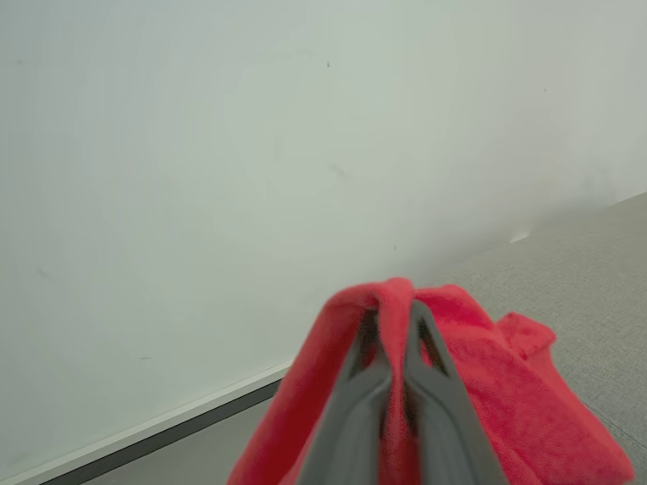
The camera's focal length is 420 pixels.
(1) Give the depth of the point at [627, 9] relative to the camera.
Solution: 91.9 centimeters.
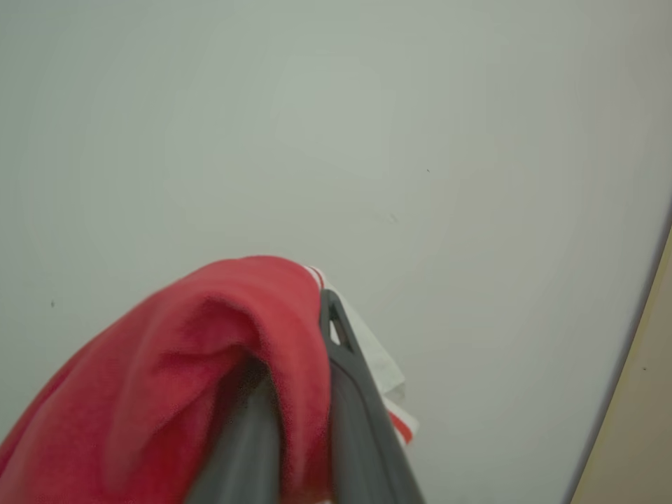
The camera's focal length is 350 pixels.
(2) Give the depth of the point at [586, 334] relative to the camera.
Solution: 64.8 centimeters.
